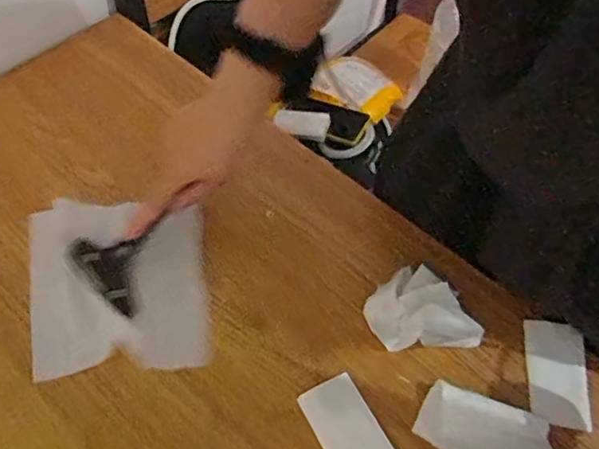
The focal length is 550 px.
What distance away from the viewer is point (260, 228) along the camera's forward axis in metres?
0.582

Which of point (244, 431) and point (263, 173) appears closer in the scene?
point (244, 431)

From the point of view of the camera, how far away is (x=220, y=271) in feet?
1.782

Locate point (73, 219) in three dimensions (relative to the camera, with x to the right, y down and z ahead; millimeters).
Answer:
(-234, -5, 551)

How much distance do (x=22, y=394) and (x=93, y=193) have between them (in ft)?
0.696

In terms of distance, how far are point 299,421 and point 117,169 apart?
0.331 metres

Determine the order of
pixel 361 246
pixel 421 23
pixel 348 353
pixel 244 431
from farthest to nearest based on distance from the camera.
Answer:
pixel 421 23 → pixel 361 246 → pixel 348 353 → pixel 244 431

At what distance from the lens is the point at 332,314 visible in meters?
0.541

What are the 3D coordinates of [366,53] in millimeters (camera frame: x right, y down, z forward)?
(169, -433, 1402)

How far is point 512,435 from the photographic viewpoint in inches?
19.25

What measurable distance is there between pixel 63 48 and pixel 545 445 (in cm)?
71.3

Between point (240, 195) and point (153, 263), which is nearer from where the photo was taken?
point (153, 263)

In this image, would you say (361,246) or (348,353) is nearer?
(348,353)

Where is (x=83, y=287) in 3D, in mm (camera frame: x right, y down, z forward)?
(-208, 61, 513)

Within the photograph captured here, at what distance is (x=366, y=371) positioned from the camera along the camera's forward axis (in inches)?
20.23

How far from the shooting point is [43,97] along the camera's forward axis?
65.7 cm

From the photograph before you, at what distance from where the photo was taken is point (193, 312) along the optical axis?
20.31 inches

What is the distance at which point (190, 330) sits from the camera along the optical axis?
0.508m

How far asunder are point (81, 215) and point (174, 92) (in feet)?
0.697

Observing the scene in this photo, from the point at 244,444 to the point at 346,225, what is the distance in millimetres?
252

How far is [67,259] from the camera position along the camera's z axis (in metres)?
0.524

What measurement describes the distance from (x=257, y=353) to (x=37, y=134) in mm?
368

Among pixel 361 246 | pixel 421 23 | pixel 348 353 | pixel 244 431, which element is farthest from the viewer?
pixel 421 23
